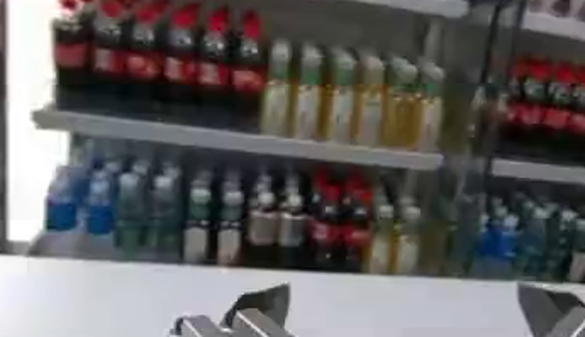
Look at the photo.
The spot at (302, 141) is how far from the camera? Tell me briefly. The estimated depth of the spot at (302, 141) from the camera is 126 cm.
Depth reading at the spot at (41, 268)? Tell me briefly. Relative to the camera, the spot at (41, 268) sits at a depth of 50 cm.
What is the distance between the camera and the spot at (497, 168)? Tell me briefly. The depth of the spot at (497, 168) is 130 cm.
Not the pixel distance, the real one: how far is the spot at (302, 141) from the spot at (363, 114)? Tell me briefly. The distance of the spot at (302, 141) from the spot at (363, 114) is about 15 cm.
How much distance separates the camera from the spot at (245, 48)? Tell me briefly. From the viewpoint of this photo, the spot at (245, 48) is 122 cm away.
